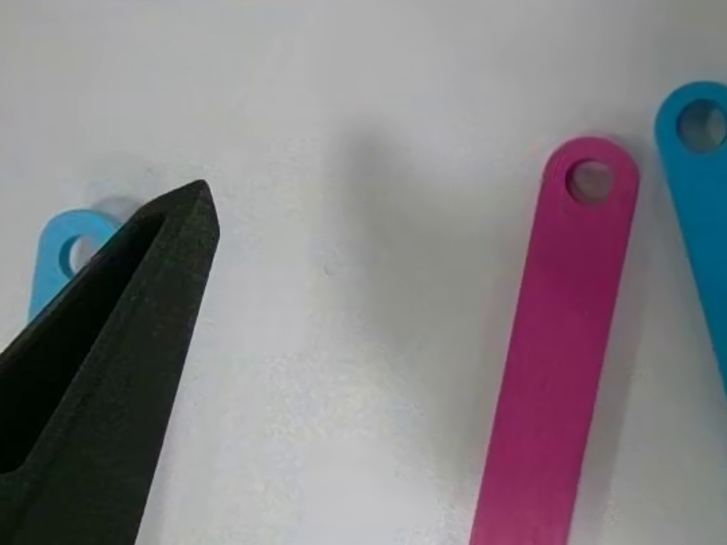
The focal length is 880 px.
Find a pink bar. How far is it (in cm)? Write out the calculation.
Pixel: (577, 244)
Opposite edges: (495, 417), (587, 436)
Apparent span = √((587 - 495)² + (436 - 417)²) = 94 px
Physical span ≈ 1.8 cm
Depth = focal length · physical span / apparent span = 880 · 1.8 / 94 = 16.9 cm
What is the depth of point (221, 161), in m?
0.184
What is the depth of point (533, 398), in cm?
16.5
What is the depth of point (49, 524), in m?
0.078
